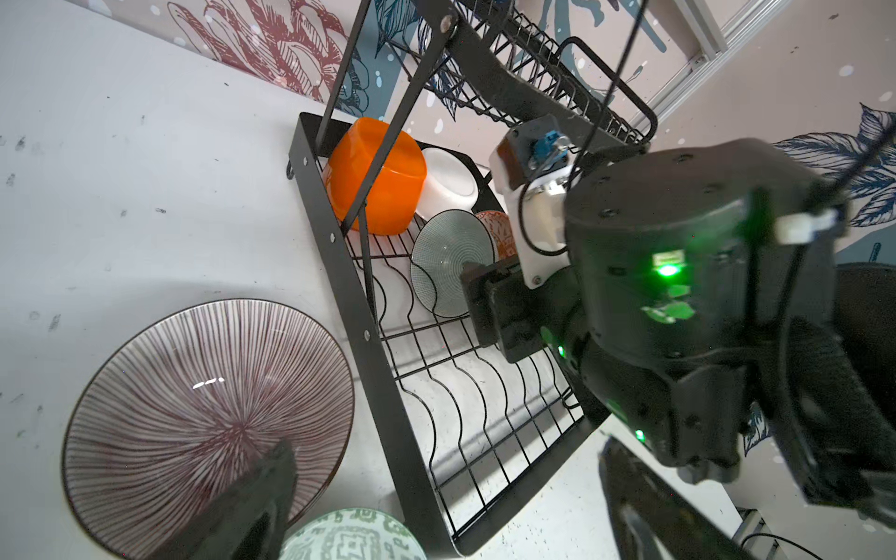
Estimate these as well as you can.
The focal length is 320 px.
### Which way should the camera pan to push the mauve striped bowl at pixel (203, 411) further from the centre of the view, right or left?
right

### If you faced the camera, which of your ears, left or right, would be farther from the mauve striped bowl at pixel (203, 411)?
left

